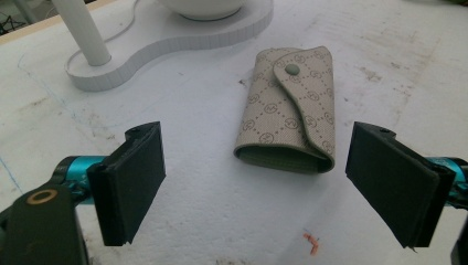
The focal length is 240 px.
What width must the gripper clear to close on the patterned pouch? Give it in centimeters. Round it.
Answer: 6
